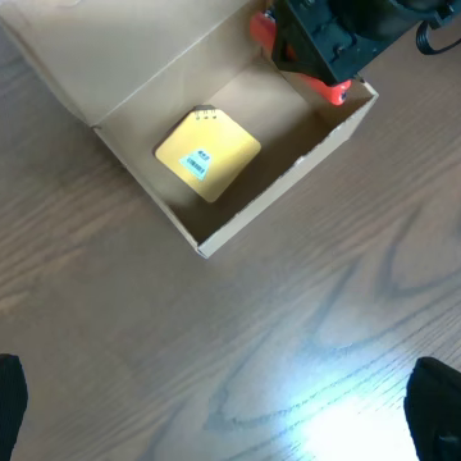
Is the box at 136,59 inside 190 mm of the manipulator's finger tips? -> No
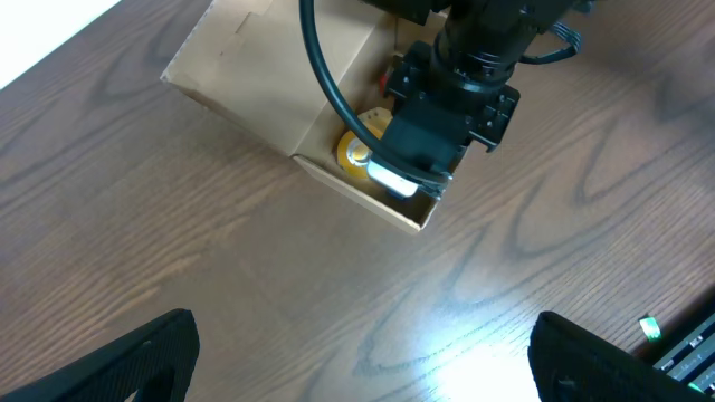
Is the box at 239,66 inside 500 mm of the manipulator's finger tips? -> Yes
